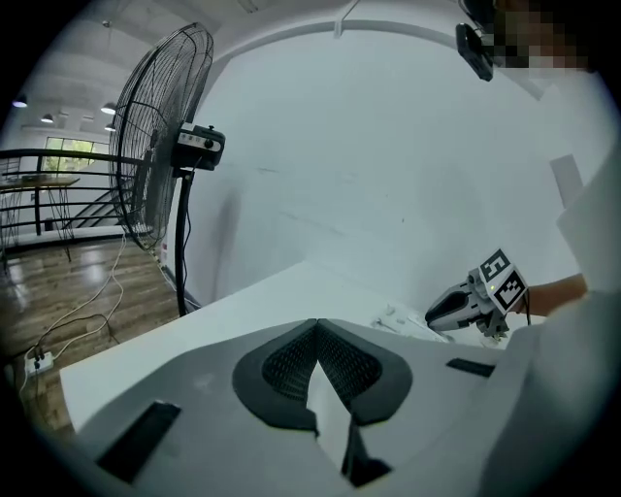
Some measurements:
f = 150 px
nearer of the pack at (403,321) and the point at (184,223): the pack at (403,321)
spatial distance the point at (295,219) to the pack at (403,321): 0.448m
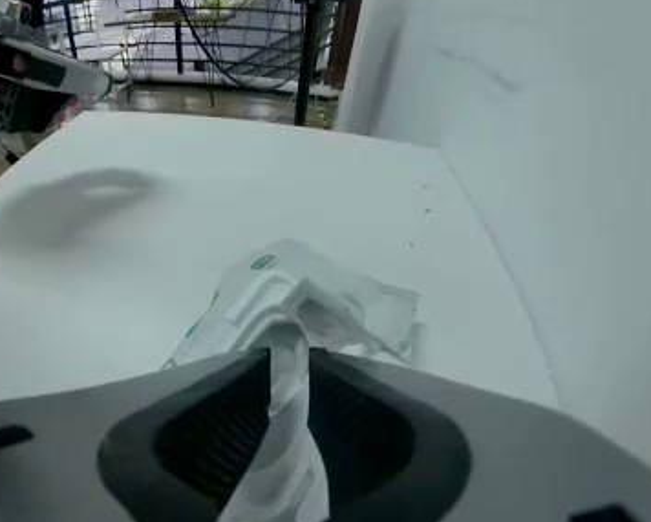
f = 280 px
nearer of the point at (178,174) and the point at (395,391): the point at (395,391)
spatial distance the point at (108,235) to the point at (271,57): 3.016m
